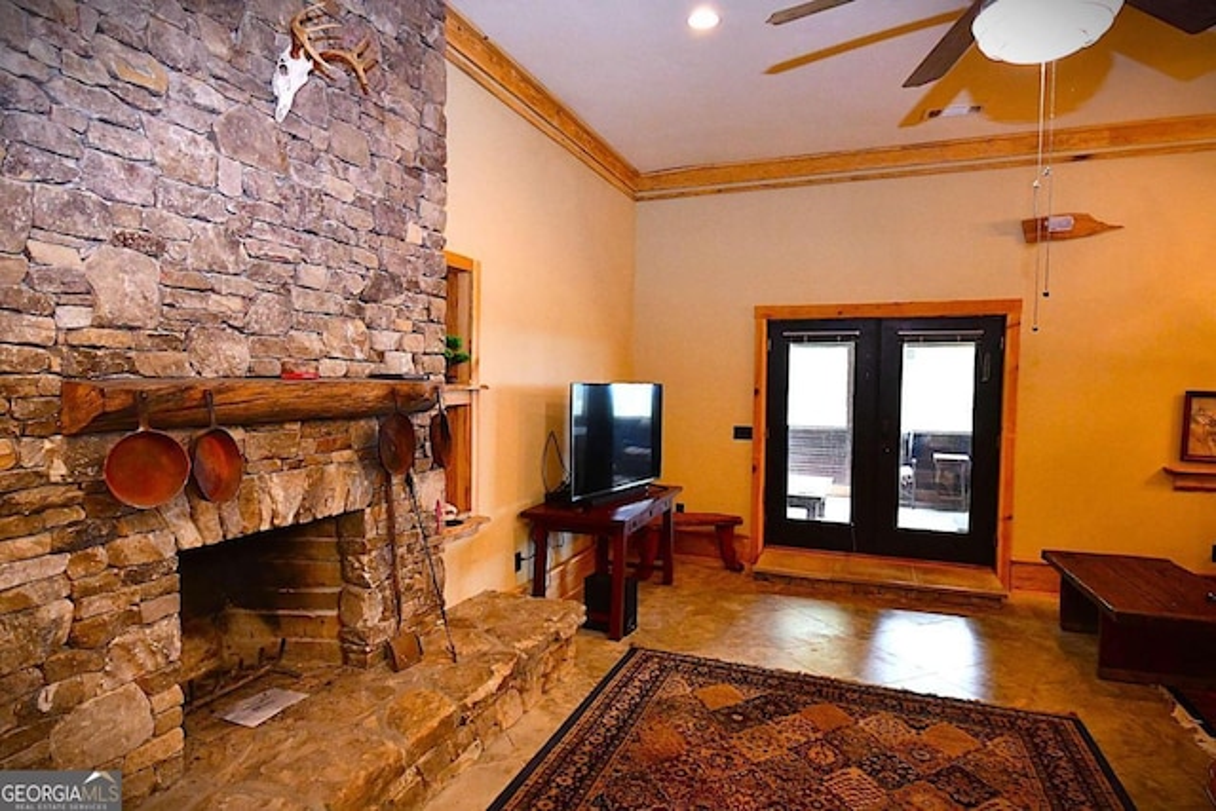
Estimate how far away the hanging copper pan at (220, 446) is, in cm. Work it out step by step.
Edge pixels: (211, 391), (211, 503)
Physical size ≈ 33.4 cm
Size in the image = 503 - 391 = 112 px
Focal length ≈ 670 px
Distance from the camera = focal length * physical size / size in the image = 670 * 33.4 / 112 = 199.8 cm
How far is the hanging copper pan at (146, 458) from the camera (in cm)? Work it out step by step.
Edge pixels: (144, 392), (144, 509)
Physical size ≈ 31.6 cm
Size in the image = 509 - 392 = 117 px
Distance from the camera = focal length * physical size / size in the image = 670 * 31.6 / 117 = 181.0 cm
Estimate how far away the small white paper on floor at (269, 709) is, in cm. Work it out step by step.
Edge pixels: (221, 717), (309, 695)
Physical size ≈ 32.2 cm
Size in the image = sqrt((309 - 221)^2 + (717 - 695)^2) = 91 px
Distance from the camera = focal length * physical size / size in the image = 670 * 32.2 / 91 = 237.1 cm
